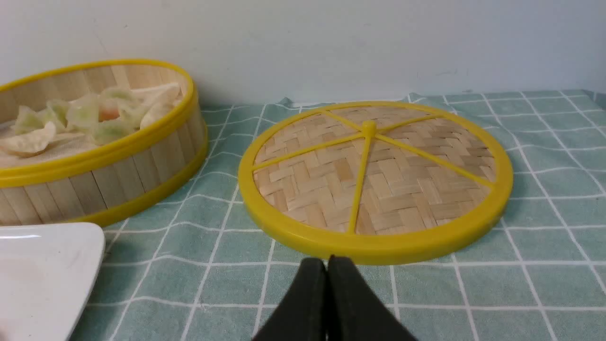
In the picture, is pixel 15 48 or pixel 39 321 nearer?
pixel 39 321

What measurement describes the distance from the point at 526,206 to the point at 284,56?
0.33m

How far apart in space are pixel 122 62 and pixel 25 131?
0.456 feet

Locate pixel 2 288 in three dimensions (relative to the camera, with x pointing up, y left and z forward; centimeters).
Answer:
(-8.4, 23.6, 32.6)

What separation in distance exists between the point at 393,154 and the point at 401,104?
13.3cm

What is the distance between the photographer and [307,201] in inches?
14.26

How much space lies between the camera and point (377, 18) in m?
0.51

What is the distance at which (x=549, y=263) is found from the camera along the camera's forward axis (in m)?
0.31

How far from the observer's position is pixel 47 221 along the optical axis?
0.37 meters

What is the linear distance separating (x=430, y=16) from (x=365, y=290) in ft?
1.56

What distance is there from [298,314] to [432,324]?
0.22 meters

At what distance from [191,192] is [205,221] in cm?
4.9

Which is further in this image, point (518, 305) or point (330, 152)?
point (330, 152)

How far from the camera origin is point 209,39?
1.751ft

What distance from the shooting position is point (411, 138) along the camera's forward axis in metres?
0.41

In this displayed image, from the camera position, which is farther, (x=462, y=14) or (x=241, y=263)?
(x=462, y=14)

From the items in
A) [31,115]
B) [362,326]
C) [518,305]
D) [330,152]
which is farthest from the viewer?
[31,115]

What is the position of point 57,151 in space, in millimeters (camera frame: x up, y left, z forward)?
(28, 266, 451)

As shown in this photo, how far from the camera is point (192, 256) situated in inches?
13.58

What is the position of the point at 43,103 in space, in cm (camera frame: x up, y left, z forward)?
(9.2, 33.2, 53.2)

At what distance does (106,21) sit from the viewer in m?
0.53

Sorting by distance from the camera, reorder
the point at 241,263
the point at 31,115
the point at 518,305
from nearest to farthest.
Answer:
the point at 518,305 < the point at 241,263 < the point at 31,115

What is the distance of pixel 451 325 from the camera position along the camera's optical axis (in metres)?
0.28
